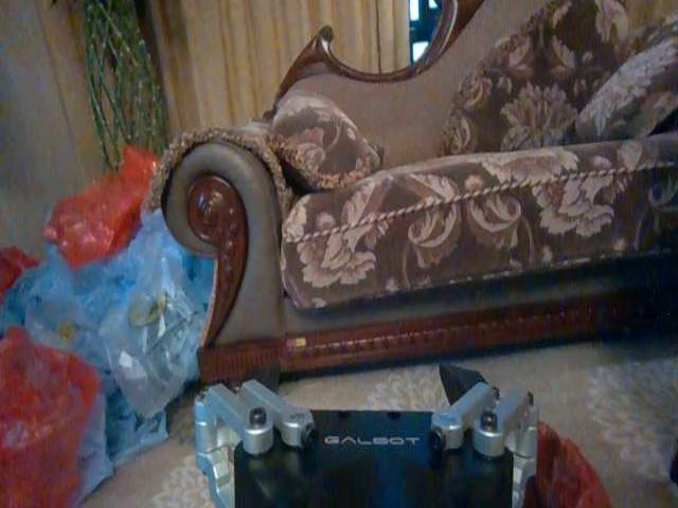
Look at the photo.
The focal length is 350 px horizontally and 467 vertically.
- Depth reading at the surface at column 655, row 346? Roughly is fine. Answer in a sentence.
- That's 105 centimetres.
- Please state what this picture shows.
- The picture shows a floral upholstered sofa with carved wooden trim, beside a pile of red and blue plastic bags, with a robotic gripper in the foreground.
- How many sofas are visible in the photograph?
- One sofa
- Could you estimate how much farther the surface at column 39, row 271 is from the camera than the garbage bag at column 561, row 477? Roughly is fine. Answer in a sentence.
- That's about 70 centimetres.
- Estimate how far from the lens the surface at column 375, row 41 is. Roughly is fine. Tell me briefly.
- 219 centimetres.
- how far between the garbage bag at column 561, row 477 and the surface at column 567, row 369
Roughly is fine. Tell me briefly.
- About 66 centimetres.
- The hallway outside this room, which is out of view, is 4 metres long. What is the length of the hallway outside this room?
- The hallway is 4 metres long.
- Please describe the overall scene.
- An ornate sofa with floral fabric and dark reddish wooden trim stands on a patterned, pale floor covering in front of a light curtain. Red and blue plastic bags are heaped to its left, near some green stalks. A black and silver gripper extends into view from the bottom.
